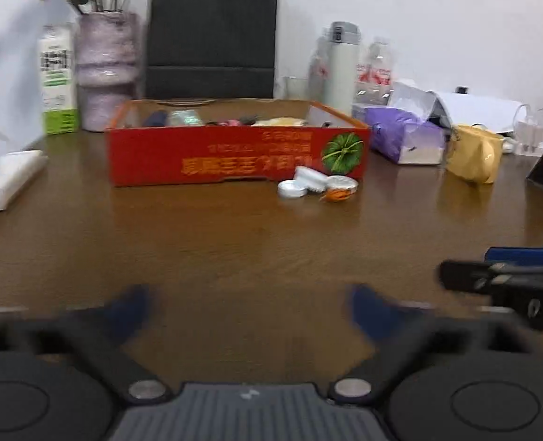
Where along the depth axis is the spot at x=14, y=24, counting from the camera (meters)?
0.540
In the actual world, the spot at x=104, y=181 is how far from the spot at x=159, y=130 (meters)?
0.103
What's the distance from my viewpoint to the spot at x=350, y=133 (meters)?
0.413
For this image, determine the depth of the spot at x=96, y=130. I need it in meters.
0.605
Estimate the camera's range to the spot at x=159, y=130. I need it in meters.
0.350
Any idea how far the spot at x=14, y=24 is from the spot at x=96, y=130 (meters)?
0.361
